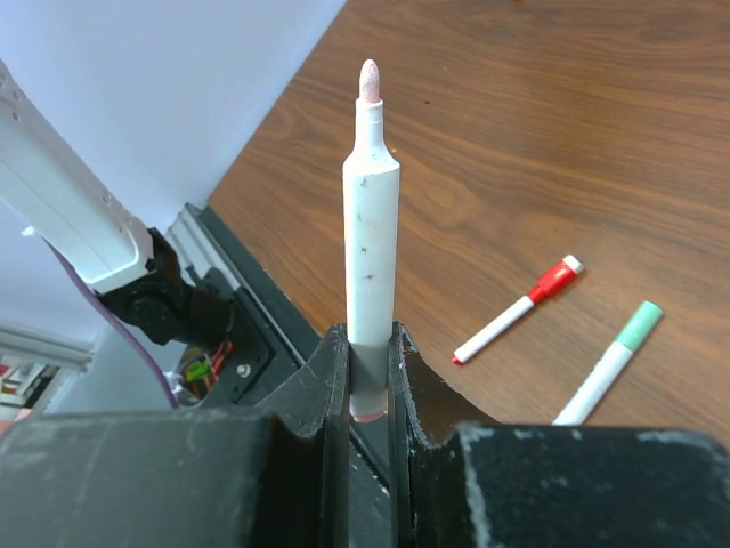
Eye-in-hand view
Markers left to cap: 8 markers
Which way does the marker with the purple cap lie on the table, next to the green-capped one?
That marker's cap is red, not purple; it lies diagonally.
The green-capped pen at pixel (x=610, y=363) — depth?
Roughly 10.5in
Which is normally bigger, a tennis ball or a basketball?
A basketball is normally bigger than a tennis ball.
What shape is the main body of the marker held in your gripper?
A long cylinder.
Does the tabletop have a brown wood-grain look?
Yes, it does.
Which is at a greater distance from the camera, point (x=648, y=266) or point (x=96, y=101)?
Point (x=96, y=101)
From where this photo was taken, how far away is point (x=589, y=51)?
Roughly 14.6in
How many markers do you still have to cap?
8 markers.
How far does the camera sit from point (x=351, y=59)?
Roughly 23.6in
